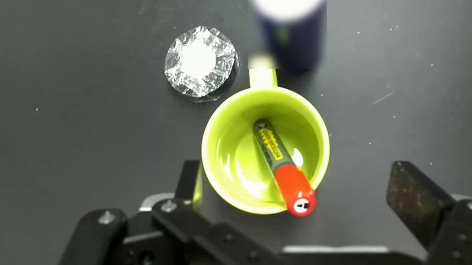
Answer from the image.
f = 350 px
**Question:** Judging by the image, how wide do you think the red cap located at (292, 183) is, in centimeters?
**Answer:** 1.9 cm

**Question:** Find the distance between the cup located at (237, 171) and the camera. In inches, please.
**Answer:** 12.7 in

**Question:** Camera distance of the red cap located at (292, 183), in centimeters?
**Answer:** 22.1 cm

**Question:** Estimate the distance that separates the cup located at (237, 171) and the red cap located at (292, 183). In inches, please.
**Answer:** 4.2 in

